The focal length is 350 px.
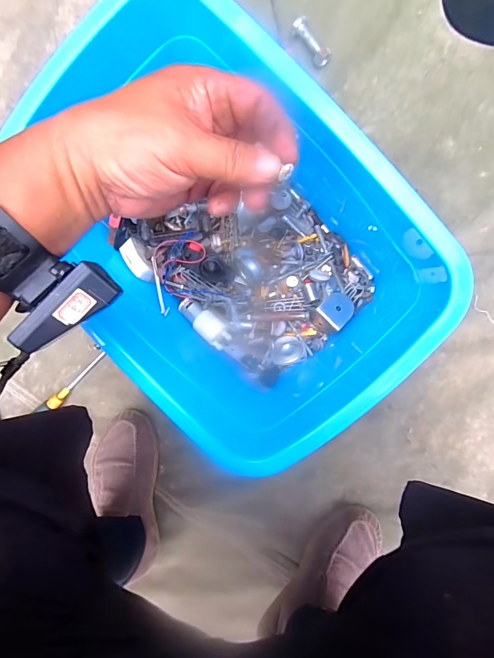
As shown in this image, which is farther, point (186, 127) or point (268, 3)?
point (268, 3)

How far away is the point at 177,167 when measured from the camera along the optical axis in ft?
0.652

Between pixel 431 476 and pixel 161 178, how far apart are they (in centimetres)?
53.5

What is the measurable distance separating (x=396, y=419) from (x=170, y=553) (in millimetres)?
422

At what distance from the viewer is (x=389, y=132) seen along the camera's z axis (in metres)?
0.458

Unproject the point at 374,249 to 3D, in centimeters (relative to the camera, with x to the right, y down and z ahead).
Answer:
(16.9, -10.5, 46.8)

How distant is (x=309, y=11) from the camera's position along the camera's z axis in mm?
455

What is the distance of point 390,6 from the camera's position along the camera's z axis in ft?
1.465

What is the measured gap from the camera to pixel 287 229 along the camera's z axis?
0.476 meters

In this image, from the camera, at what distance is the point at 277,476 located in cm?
51.8

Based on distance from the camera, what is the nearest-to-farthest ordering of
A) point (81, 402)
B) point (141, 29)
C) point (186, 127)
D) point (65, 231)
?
point (186, 127), point (65, 231), point (141, 29), point (81, 402)

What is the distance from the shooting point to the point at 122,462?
1.737ft

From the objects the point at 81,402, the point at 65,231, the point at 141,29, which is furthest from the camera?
the point at 81,402

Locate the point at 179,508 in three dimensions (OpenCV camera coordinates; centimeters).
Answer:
(-10.7, 28.7, 56.7)

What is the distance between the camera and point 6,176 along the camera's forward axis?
0.611 ft

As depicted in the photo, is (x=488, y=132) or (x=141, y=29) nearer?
(x=141, y=29)

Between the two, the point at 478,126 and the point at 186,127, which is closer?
the point at 186,127

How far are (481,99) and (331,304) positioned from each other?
31.8cm

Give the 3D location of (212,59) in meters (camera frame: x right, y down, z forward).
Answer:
(-0.034, -0.266, 0.349)

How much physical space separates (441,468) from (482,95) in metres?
0.497

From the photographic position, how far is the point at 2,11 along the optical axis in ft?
1.671

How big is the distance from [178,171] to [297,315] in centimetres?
30.4

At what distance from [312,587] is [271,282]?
43.0 centimetres
